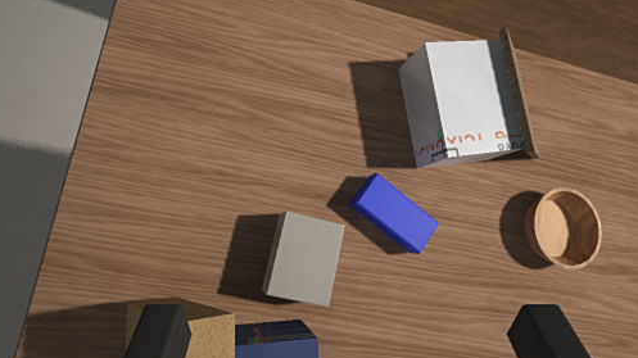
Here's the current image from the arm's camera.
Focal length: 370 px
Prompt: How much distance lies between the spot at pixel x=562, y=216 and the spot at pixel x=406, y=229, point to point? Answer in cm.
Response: Around 16 centimetres.

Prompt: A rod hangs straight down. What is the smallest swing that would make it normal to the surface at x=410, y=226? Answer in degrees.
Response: Around 0°.

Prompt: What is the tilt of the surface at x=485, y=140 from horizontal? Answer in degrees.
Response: Around 0°.

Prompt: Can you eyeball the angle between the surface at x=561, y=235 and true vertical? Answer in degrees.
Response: Around 90°.

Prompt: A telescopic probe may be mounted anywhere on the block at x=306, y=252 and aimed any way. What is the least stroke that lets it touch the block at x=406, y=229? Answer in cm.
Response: Around 2 centimetres.

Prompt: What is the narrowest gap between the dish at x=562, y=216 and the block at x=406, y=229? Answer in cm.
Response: Around 8 centimetres.

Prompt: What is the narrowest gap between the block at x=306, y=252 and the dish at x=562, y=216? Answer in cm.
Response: Around 16 centimetres.

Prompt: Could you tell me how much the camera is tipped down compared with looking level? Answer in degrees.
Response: Around 74°.

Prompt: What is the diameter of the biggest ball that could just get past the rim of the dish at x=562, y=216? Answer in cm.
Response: Around 6 centimetres.

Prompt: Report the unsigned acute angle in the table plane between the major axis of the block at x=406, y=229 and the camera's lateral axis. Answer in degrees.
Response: Around 37°.

